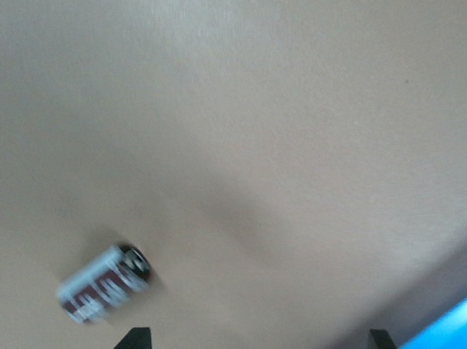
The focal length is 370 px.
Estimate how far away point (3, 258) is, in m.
0.235
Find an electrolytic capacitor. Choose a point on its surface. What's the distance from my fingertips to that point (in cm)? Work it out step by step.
Where the fingertips would meet: at (259, 348), depth ≈ 16.4 cm
Electrolytic capacitor: at (119, 273), depth ≈ 21.0 cm
Forward = object depth − fingertip depth = 21.0 − 16.4 = 4.6 cm
Right of the fingertips ≈ -8.3 cm
Down from the fingertips ≈ -2.6 cm
Distance = √(forward² + right² + down²) = √(4.6² + (-8.3)² + (-2.6)²) = 9.8 cm
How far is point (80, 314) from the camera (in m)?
0.212
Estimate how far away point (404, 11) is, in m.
0.218
